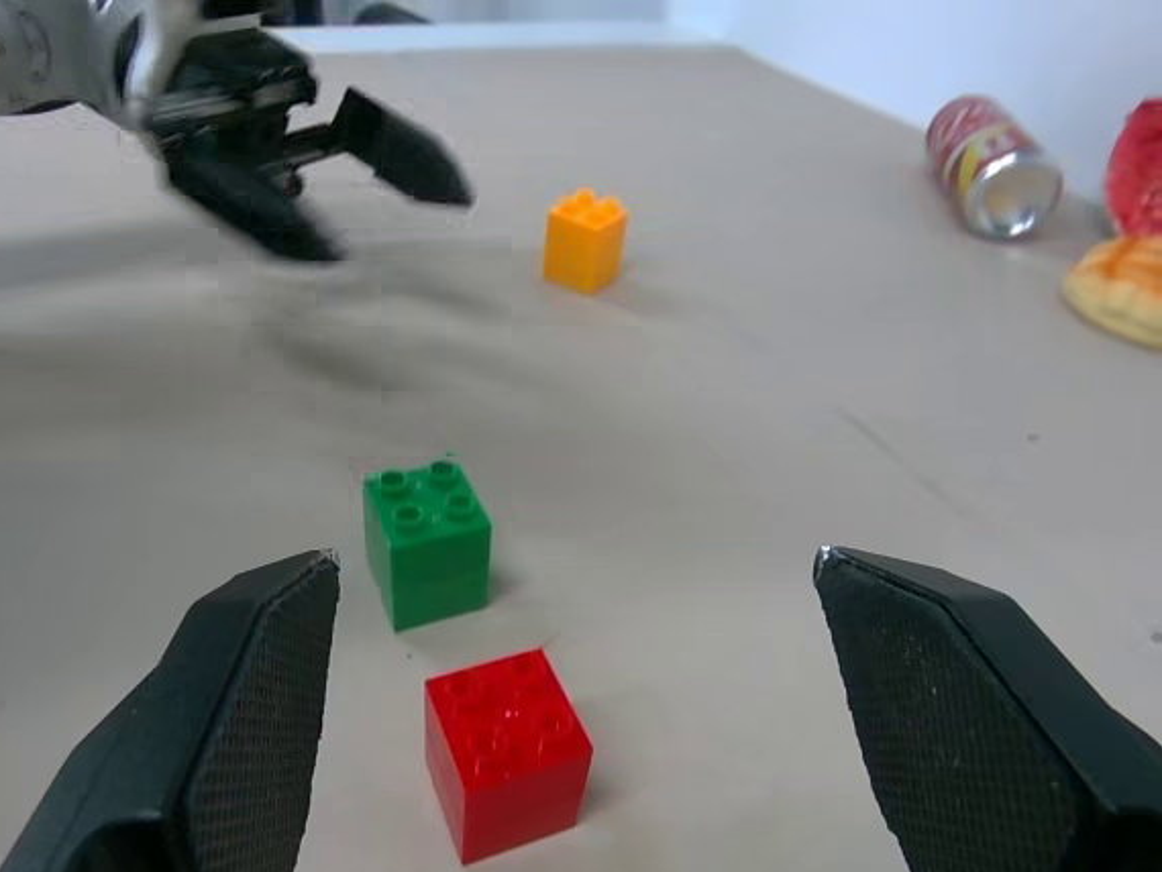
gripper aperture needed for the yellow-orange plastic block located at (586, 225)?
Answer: 4.2 cm
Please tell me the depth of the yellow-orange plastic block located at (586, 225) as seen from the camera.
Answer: 41.0 cm
